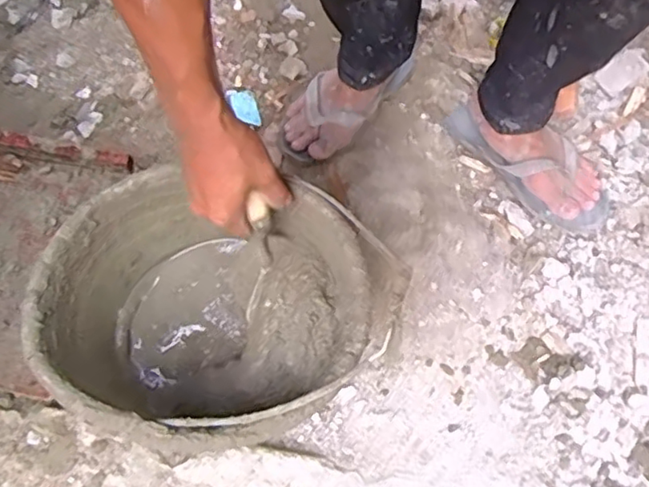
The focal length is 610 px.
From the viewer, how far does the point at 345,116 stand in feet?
2.753

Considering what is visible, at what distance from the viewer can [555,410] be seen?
670 mm

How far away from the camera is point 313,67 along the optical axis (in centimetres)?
94.7

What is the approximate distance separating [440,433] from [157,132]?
57.3cm

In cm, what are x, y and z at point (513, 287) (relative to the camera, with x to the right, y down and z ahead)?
(22.9, 5.3, 74.3)

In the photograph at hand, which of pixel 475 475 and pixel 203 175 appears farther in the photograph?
pixel 475 475

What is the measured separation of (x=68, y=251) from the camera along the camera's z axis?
0.587 metres

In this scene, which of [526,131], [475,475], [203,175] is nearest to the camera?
[203,175]

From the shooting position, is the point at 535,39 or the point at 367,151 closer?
the point at 535,39

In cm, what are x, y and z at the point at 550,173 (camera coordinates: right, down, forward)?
(29.3, -9.1, 79.7)

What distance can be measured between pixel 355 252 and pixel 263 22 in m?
0.538

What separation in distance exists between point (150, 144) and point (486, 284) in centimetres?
50.2

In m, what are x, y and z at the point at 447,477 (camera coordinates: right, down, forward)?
(0.131, 0.249, 0.652)

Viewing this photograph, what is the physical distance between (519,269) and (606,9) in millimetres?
306

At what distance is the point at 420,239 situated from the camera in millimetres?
772

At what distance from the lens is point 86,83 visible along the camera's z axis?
3.088 ft

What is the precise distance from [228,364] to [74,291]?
176 mm

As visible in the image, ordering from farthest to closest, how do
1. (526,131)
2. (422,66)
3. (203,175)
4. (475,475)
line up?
1. (422,66)
2. (526,131)
3. (475,475)
4. (203,175)

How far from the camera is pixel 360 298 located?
0.552 metres

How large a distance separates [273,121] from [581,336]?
514mm

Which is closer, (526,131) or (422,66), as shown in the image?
(526,131)

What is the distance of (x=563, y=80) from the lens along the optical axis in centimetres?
71.9

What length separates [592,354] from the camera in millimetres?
696
